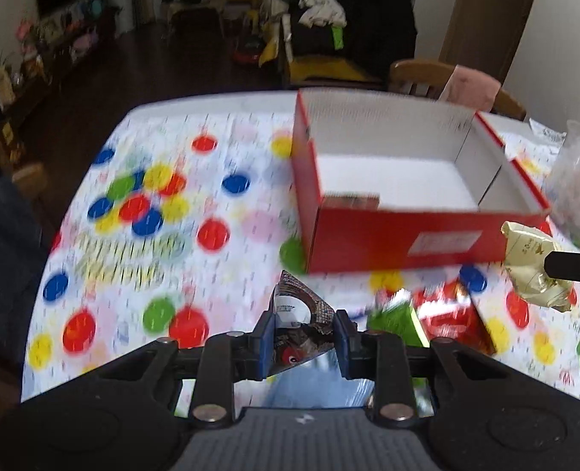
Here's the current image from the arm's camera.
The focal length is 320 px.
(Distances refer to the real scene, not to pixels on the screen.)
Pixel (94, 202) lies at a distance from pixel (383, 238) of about 15.1 inches.
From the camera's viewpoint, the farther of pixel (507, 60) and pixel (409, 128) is pixel (507, 60).
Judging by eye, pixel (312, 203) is 11.4 inches from the camera.
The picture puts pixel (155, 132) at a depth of 19.6 inches.
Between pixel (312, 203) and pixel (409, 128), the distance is 10.0 inches.
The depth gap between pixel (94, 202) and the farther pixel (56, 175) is 43.6 inches.
